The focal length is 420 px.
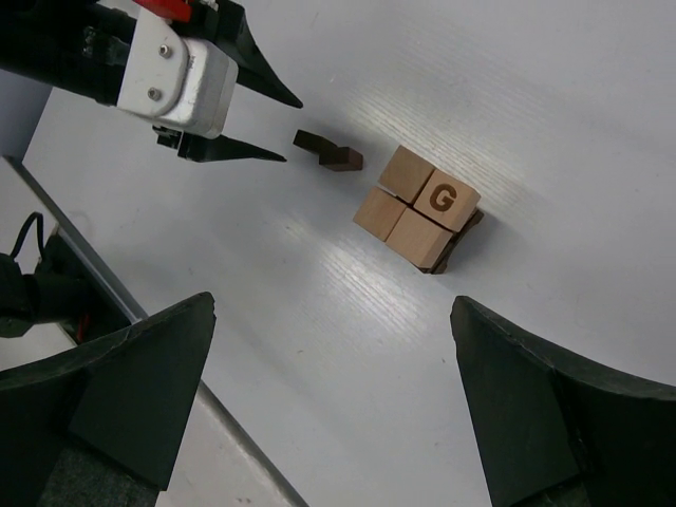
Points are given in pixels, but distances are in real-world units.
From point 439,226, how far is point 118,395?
21.7 cm

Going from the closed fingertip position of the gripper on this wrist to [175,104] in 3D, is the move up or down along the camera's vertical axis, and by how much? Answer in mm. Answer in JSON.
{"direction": "up", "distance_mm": 88}

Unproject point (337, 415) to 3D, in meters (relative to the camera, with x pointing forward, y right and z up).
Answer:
(0.378, -0.008, -0.150)

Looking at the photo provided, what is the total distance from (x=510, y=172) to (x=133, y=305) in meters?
0.448

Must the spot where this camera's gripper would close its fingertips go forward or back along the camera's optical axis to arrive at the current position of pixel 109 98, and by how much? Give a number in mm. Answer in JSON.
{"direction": "forward", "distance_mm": 108}

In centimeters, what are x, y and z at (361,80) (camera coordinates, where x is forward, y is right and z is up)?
(38.1, 1.4, 15.7)

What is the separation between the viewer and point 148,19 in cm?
19.0

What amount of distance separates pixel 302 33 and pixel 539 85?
0.234m

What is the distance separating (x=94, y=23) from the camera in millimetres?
240

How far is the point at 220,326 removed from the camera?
44.4 centimetres

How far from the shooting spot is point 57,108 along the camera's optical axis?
601mm

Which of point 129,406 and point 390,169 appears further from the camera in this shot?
point 390,169

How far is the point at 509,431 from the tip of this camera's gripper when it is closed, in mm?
73

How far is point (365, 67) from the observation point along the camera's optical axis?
14.97 inches

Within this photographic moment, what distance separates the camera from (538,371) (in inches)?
3.19

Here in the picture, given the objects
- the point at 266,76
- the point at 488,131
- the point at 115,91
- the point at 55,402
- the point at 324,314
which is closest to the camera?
the point at 55,402

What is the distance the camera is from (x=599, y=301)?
290 millimetres

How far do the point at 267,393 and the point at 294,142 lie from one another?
24.5 centimetres

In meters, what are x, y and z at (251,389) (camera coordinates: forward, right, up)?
(0.422, -0.096, -0.140)

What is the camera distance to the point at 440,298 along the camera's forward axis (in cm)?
34.1

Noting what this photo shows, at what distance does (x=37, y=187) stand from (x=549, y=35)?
0.690 metres

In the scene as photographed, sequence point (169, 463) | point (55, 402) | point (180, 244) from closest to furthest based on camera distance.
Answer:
point (55, 402)
point (169, 463)
point (180, 244)

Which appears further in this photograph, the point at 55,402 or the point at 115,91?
the point at 115,91

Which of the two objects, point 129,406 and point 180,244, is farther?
point 180,244

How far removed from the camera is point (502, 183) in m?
0.323

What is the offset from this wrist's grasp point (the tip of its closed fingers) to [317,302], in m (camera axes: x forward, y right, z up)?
(0.243, -0.022, -0.030)

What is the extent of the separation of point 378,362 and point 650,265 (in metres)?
0.215
